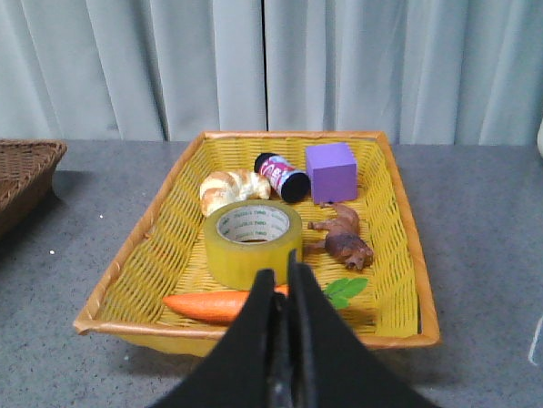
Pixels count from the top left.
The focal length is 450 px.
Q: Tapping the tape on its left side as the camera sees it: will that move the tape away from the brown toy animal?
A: no
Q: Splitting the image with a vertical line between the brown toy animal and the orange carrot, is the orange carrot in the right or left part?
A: left
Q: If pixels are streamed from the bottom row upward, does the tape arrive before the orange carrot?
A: no
